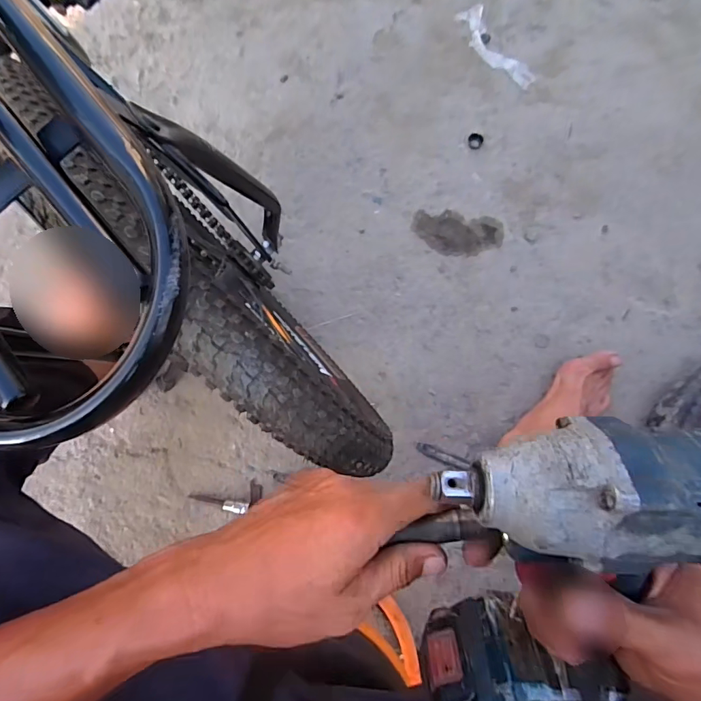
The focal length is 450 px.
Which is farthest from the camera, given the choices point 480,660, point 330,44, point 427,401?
point 330,44

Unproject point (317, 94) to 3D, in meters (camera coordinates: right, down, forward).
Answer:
(-0.058, -0.444, 0.792)

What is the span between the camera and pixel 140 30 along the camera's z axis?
79.2 cm

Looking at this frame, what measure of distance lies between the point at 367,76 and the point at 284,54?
0.492 ft

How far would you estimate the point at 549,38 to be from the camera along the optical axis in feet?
2.706

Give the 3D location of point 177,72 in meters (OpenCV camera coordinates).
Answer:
(-0.303, -0.486, 0.789)

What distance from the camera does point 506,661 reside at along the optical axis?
27.2 cm

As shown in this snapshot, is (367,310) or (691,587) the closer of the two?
(691,587)

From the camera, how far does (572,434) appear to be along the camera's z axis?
20.1 centimetres

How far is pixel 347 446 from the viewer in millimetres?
321

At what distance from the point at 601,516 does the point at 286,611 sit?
0.147 m

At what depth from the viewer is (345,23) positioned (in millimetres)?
814

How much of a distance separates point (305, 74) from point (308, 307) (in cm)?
41.5

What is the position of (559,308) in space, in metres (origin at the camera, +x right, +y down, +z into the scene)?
(0.349, -0.070, 0.769)

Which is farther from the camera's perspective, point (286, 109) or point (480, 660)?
point (286, 109)

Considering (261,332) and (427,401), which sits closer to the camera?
(261,332)

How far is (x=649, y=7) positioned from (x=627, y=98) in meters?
0.191

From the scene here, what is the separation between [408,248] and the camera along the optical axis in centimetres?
76.9

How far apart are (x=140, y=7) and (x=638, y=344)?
3.406ft

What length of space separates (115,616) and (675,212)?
965 millimetres

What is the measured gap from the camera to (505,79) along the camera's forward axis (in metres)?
0.814

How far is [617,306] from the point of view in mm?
770

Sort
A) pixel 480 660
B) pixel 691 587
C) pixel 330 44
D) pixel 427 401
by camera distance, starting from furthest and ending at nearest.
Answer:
pixel 330 44 > pixel 427 401 > pixel 480 660 > pixel 691 587
